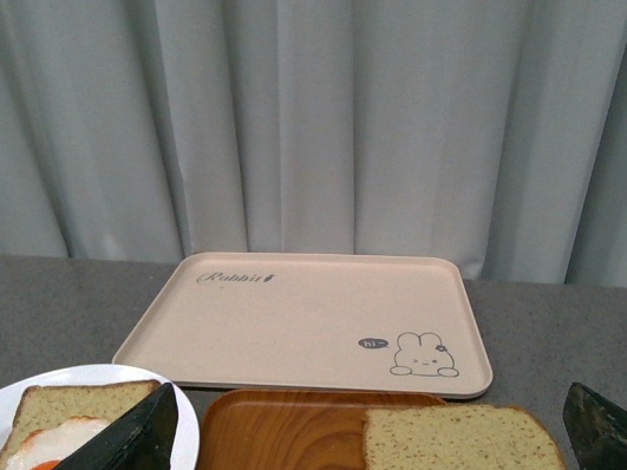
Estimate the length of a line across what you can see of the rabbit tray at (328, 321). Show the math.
True size ≈ 38.0 cm
Opposite edges: (144, 314), (478, 329)
Size in pixels = sqrt((478 - 144)^2 + (329 - 314)^2) = 334 px
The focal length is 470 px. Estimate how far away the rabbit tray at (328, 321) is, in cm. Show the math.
Depth = focal length * true size / size in pixels = 470 * 38.0 / 334 = 53.5 cm
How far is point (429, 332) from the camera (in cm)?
52.7
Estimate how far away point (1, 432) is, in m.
0.37
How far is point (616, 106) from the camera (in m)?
0.53
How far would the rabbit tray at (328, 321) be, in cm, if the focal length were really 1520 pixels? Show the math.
Depth = focal length * true size / size in pixels = 1520 * 38.0 / 334 = 172.9 cm
